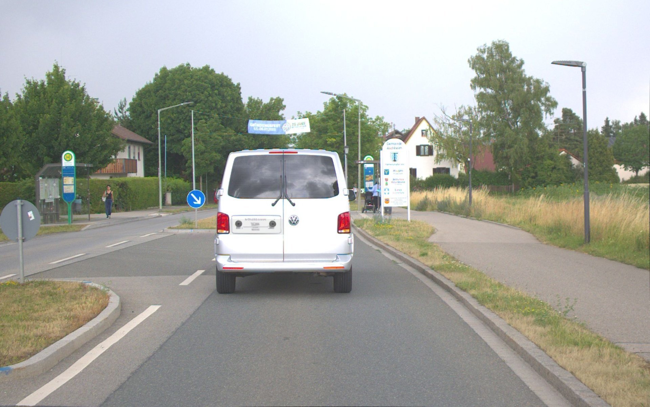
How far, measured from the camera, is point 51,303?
1424 cm

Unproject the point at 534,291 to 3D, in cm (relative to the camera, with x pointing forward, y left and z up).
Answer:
(1583, -289, -125)

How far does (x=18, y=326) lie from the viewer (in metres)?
11.9

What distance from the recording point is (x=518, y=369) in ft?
31.2

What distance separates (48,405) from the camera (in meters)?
7.96

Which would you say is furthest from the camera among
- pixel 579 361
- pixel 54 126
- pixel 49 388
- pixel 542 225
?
pixel 54 126

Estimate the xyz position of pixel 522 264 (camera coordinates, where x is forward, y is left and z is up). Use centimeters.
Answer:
(2121, -365, -119)

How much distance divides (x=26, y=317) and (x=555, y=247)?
16778 mm

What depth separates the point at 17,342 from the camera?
10529mm

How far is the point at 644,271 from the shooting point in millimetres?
19860

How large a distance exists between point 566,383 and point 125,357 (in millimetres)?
3943

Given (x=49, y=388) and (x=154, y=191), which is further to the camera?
(x=154, y=191)

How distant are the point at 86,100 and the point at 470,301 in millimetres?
41829

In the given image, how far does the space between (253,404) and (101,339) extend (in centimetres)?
363

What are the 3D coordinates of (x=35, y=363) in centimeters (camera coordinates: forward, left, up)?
(932, 231, -131)

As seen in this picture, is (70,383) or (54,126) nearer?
(70,383)

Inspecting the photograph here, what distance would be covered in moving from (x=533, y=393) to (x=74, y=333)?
4.75 metres

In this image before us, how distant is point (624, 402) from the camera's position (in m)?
7.69

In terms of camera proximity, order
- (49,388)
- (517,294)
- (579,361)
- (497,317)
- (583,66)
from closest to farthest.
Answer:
1. (49,388)
2. (579,361)
3. (497,317)
4. (517,294)
5. (583,66)

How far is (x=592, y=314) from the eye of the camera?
518 inches

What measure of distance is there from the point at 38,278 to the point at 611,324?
10329 millimetres

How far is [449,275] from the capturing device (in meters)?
18.1

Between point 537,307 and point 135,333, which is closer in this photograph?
point 135,333
